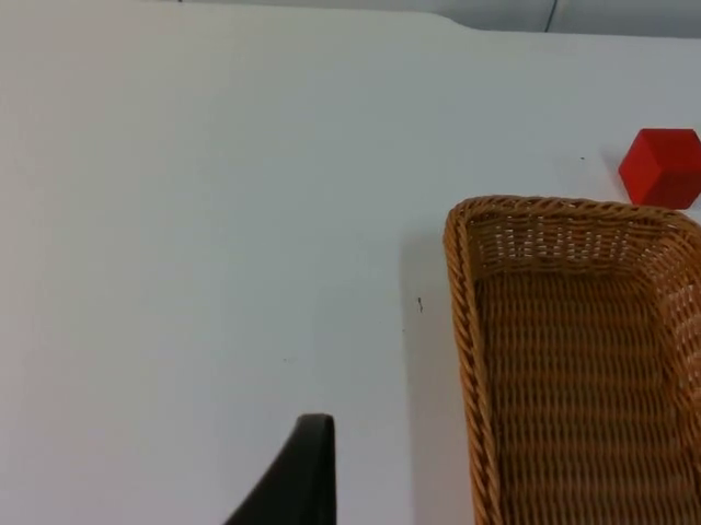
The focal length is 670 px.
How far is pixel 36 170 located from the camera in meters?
0.54

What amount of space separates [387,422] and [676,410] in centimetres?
19.2

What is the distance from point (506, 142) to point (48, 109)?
1.316 ft

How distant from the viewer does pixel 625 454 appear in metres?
0.43

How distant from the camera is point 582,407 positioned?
0.44 m

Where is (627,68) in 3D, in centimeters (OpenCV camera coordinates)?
(27.8, -21.1, 69.2)

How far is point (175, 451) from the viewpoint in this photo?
0.42m

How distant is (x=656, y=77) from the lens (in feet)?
2.25

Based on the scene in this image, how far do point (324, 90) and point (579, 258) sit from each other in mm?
283

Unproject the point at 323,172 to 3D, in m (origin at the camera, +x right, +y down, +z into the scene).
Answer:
(-0.026, -0.087, 0.568)

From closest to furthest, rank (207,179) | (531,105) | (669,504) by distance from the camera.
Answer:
(669,504) < (207,179) < (531,105)

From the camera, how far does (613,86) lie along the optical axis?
2.202 feet

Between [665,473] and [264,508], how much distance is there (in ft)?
1.32

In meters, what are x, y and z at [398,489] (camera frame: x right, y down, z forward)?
(0.027, 0.132, 0.413)

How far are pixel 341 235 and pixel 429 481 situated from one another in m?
0.20

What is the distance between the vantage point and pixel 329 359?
0.46 m

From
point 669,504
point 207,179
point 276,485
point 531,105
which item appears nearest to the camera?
point 276,485

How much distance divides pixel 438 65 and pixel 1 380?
47.5 cm

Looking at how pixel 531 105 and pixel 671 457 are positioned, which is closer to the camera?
pixel 671 457

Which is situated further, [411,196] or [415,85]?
[415,85]

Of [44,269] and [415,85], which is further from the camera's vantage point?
[415,85]

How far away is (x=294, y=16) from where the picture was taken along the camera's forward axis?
27.31 inches

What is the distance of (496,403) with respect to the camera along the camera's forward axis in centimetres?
44.1
